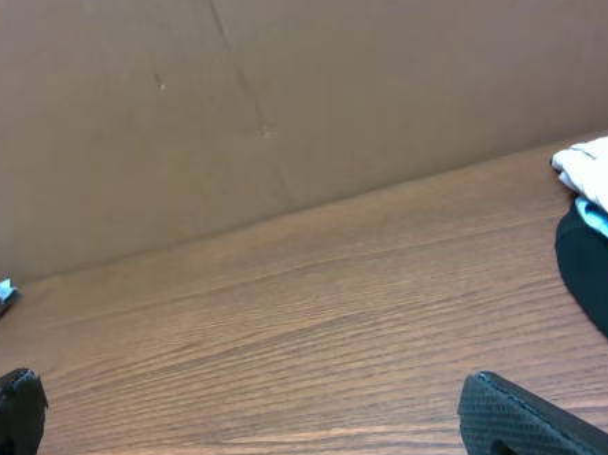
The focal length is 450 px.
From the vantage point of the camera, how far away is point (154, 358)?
17.36 inches

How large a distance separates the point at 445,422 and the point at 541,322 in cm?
11.0

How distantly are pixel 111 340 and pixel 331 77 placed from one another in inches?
16.23

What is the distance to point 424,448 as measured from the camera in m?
0.279

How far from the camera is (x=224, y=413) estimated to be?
35.0cm

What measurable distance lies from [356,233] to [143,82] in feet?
1.090

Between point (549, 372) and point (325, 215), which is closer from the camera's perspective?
point (549, 372)

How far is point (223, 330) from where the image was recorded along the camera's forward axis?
1.475ft

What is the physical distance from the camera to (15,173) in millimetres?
636

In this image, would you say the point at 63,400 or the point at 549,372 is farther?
the point at 63,400

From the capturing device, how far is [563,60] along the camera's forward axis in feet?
1.777

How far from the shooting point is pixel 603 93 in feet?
1.839

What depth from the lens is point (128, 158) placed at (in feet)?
2.022

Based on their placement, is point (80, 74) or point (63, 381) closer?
point (63, 381)

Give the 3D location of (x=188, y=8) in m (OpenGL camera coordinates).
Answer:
(-0.136, 0.257, -0.510)

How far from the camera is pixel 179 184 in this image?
0.636m

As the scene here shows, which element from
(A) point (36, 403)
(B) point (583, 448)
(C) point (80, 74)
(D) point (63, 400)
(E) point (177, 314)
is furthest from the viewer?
(C) point (80, 74)

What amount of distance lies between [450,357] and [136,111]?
0.480 meters

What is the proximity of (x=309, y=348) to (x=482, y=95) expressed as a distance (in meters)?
0.379

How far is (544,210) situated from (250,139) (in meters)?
0.349

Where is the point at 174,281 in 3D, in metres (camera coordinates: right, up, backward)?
(-0.173, -0.073, -0.580)

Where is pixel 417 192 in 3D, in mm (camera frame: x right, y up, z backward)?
(142, 44, -586)

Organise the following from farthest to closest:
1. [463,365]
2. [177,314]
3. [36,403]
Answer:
[177,314], [463,365], [36,403]
